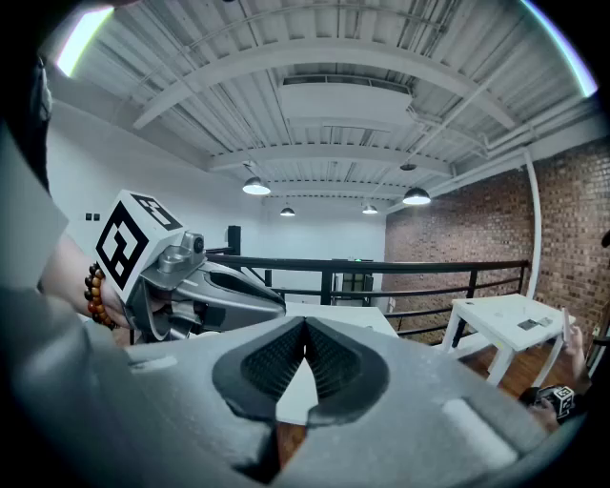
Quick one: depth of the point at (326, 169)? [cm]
It's about 343.7 centimeters away.
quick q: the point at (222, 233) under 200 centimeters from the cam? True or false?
False
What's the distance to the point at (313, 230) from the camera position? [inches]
That's 211.1 inches.
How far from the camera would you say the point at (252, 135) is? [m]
2.192 meters, roughly.
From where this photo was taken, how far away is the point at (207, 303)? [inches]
The point at (207, 303) sits about 4.0 inches away.
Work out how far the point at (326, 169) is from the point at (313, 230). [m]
It's about 2.398 meters.
